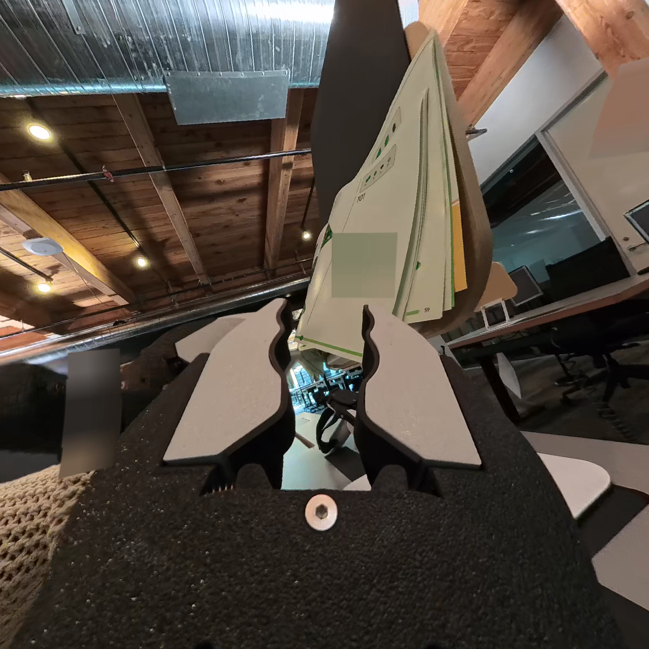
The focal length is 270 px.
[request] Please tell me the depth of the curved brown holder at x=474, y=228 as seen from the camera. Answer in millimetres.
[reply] Roughly 145 mm.
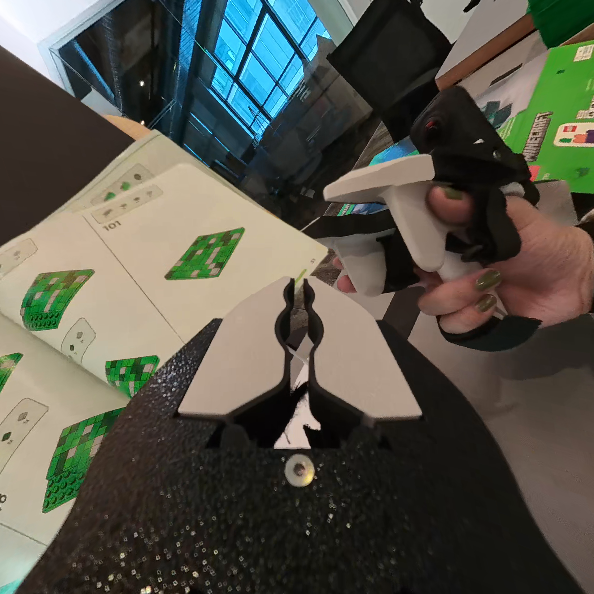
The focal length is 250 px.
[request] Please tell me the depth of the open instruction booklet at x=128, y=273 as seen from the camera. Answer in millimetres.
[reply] Roughly 179 mm.
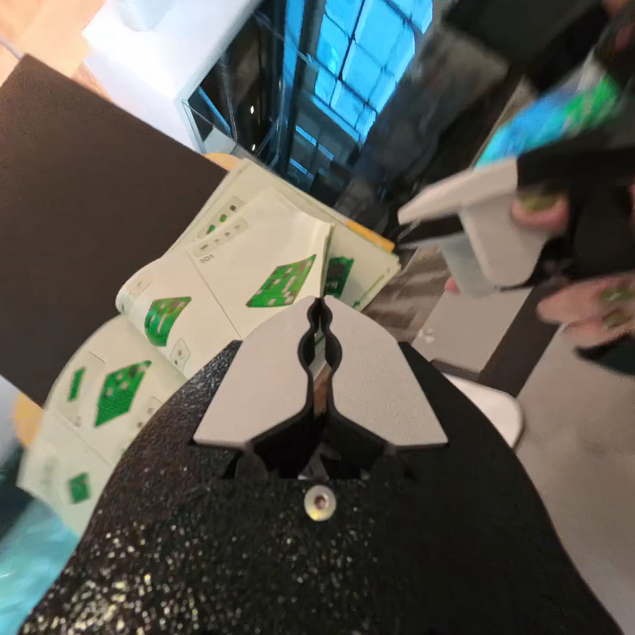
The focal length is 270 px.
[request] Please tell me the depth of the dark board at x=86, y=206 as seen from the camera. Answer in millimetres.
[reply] Roughly 269 mm.
